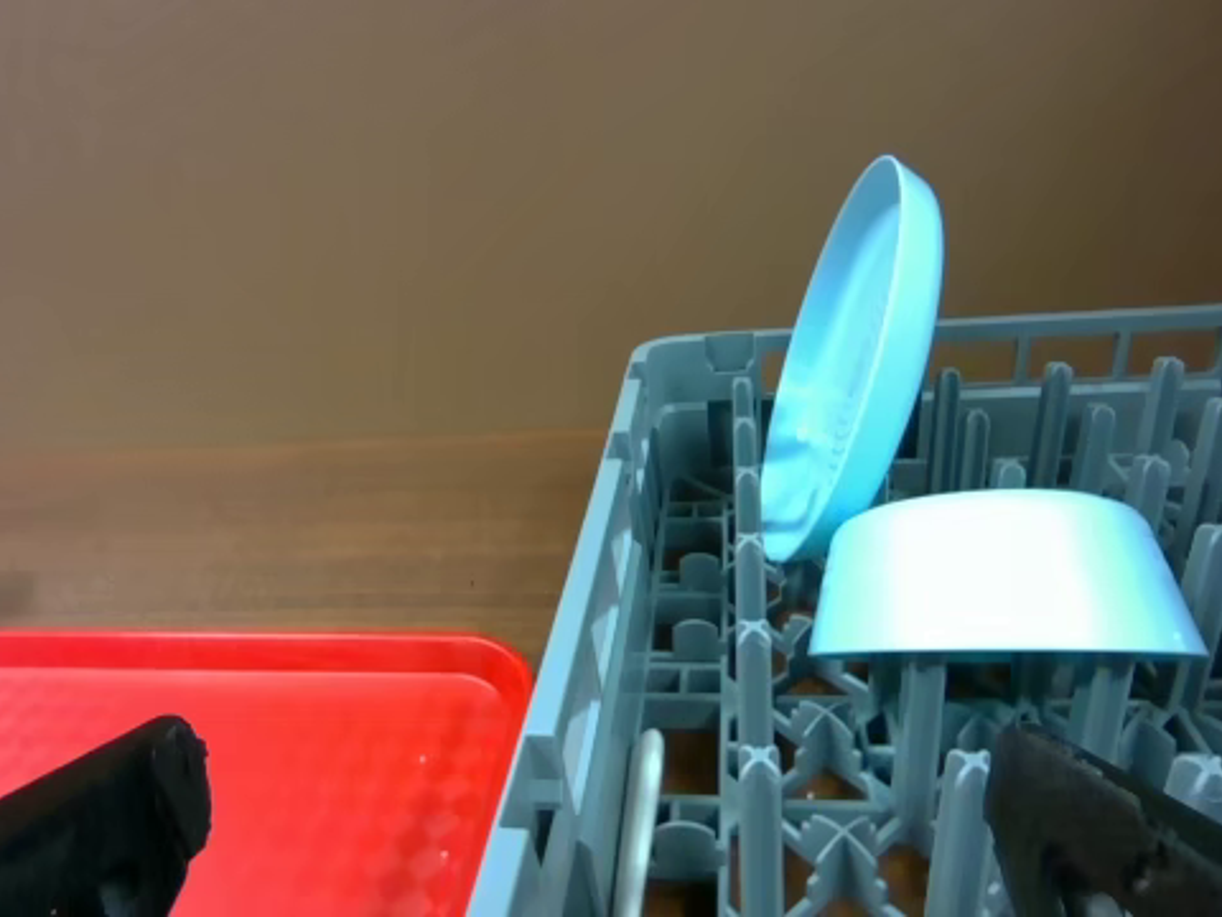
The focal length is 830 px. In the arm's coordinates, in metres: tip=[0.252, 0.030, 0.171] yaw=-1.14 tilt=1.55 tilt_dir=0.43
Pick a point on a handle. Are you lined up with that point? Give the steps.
Handle: pixel (642, 816)
Going straight down, the gripper lands: below the picture
Offset right in the picture ≈ 0.000 m
Offset up in the picture ≈ 0.121 m
Picture right, in the arm's axes = (cos(yaw), sin(yaw)) = (cos(-1.14), sin(-1.14)) = (0.418, -0.909)
Picture up, in the arm's axes = (-sin(yaw), cos(yaw)) = (0.909, 0.418)
Move = offset right * picture right + offset up * picture up = 0.000 * (0.418, -0.909) + 0.121 * (0.909, 0.418) = (0.110, 0.051) m
Target = tip + move = (0.252, 0.030) + (0.110, 0.051) = (0.362, 0.081) m
Length of the move = sqrt(0.110^2 + 0.051^2) = 0.121 m
Lined up (within 0.02 m)? 0.121 >= 0.02, so no
